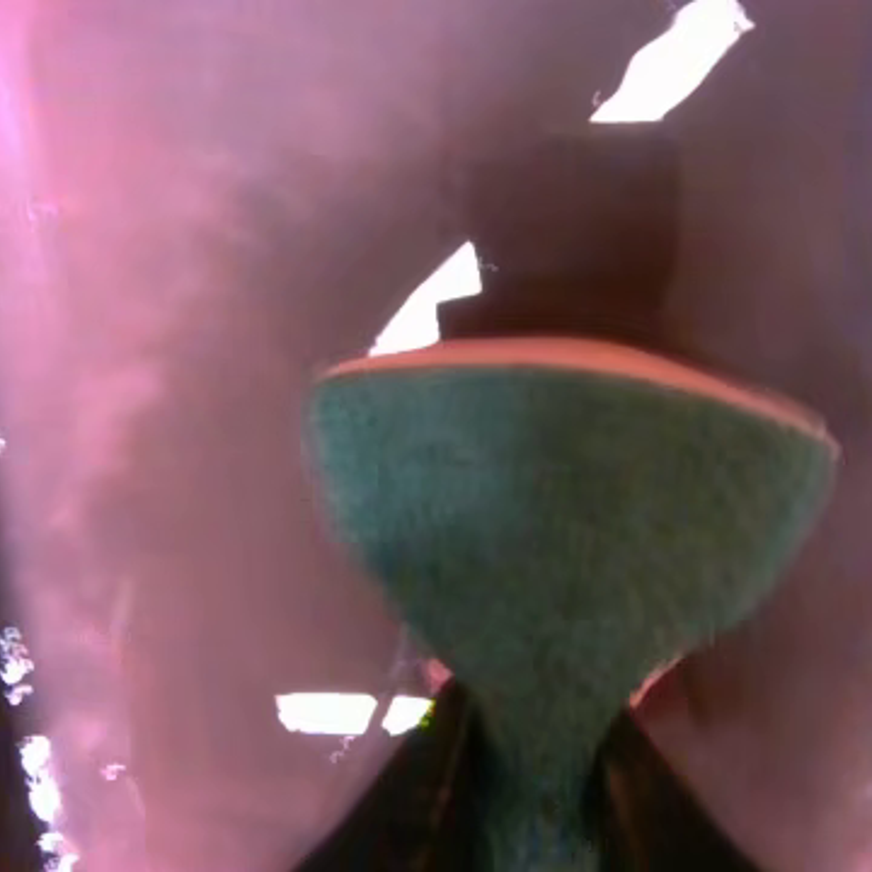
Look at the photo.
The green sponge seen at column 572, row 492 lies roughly 3.2 centimetres from the fingertips.
